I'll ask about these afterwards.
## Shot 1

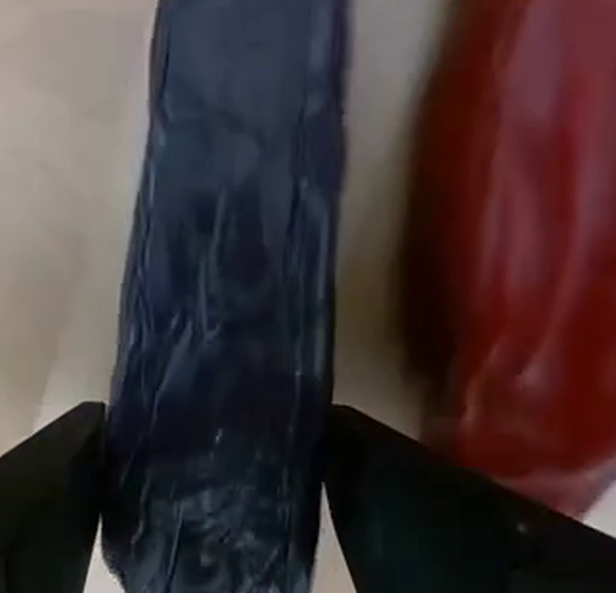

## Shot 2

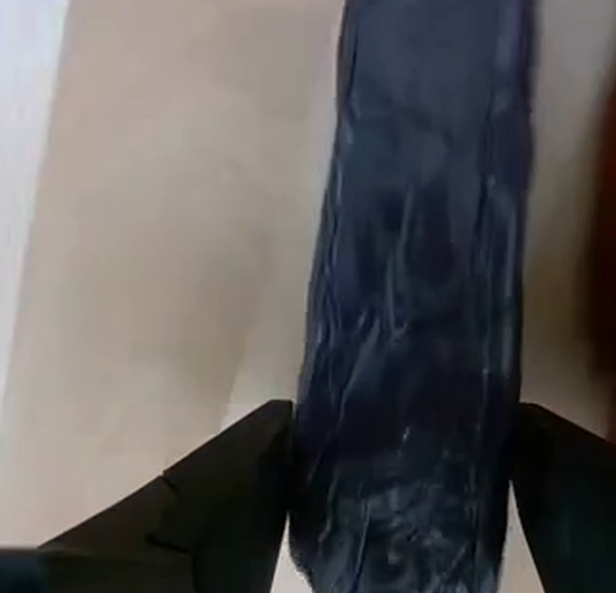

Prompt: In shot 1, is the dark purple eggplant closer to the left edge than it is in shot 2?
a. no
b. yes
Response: b. yes

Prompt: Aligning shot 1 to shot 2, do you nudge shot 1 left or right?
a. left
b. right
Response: b. right

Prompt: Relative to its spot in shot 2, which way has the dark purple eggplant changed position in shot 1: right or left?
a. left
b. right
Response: a. left

